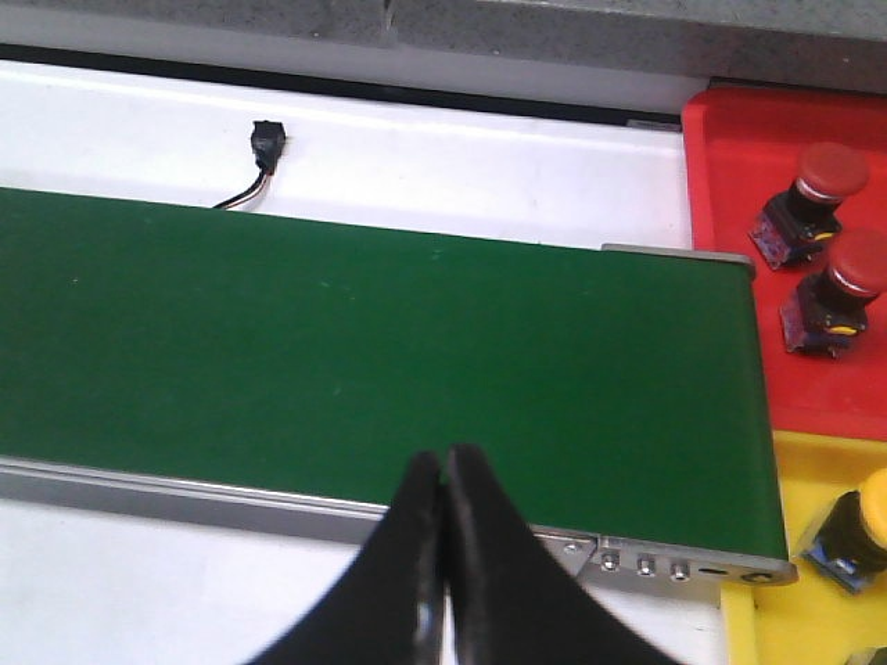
**Question:** Forward distance along the approach axis, fingertips to the yellow button at (858, 521)? Measure in cm.
**Answer:** 15.2 cm

**Question:** I need to point straight at the yellow button at (858, 521). How much left/right, how much up/down? Measure in cm.
**Answer:** right 17.8 cm and down 11.7 cm

**Question:** What is the depth gap between the gripper fingertips and the red tray at (719, 166), along the approach direction only? Measure in cm.
**Answer:** 38.9 cm

**Question:** I need to know whether the yellow tray at (800, 610) is less than 40 cm from the hand's fingertips. Write 1 for yes and 0 for no.
**Answer:** 1

**Question:** In the end effector's frame, what is the left/right and up/down move toward the red tray at (719, 166)? Measure in cm.
**Answer:** right 19.0 cm and up 0.1 cm

